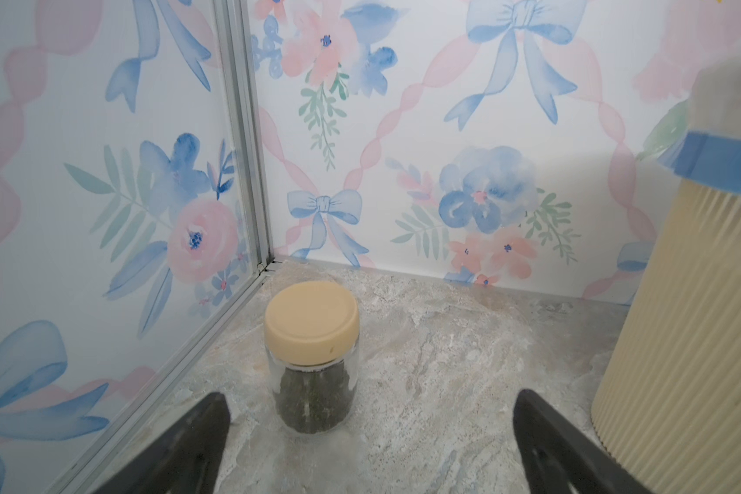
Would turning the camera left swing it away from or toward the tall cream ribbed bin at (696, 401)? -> away from
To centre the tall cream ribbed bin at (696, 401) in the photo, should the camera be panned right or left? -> right
